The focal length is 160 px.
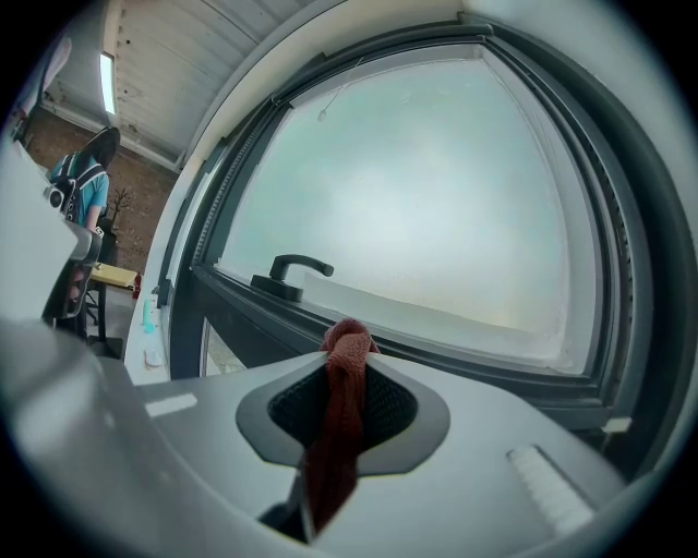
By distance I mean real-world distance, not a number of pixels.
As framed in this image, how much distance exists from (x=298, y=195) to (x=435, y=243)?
288mm

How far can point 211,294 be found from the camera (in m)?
0.30

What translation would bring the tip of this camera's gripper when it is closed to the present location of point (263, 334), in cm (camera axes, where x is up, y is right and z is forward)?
(-2.1, -9.7, 7.5)

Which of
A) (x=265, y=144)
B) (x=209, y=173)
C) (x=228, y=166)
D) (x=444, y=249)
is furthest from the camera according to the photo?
(x=209, y=173)

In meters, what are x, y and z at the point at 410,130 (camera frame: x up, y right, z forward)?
(0.258, 0.111, 0.230)

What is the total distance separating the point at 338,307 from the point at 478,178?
260mm

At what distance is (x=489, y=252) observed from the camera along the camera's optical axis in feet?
0.49

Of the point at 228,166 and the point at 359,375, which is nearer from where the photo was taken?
the point at 359,375

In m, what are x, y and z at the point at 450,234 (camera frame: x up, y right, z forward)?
(0.046, 0.121, 0.174)

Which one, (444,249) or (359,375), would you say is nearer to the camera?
(359,375)

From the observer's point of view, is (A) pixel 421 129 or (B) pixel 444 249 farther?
(A) pixel 421 129

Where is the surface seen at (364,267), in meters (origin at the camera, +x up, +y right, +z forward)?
(0.008, 0.021, 0.217)

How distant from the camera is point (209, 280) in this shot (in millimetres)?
280

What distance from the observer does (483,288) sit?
0.15 meters

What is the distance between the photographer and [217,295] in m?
0.28

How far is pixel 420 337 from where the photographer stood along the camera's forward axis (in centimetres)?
16.6

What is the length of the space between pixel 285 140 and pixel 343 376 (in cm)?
69.0

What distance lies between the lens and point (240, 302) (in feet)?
0.66

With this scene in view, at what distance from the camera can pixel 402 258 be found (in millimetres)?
196

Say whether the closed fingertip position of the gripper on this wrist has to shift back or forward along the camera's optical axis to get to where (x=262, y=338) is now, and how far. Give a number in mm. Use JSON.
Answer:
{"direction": "forward", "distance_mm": 75}

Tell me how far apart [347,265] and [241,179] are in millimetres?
552

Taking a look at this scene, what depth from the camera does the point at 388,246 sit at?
20.8 cm

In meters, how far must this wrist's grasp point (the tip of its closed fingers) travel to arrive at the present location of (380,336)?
0.05

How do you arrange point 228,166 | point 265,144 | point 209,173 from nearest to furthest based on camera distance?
1. point 228,166
2. point 265,144
3. point 209,173

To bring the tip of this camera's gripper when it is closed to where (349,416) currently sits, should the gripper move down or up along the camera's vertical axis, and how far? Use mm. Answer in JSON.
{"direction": "down", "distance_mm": 30}

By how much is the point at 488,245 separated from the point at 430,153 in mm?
167

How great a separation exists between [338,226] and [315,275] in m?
0.09
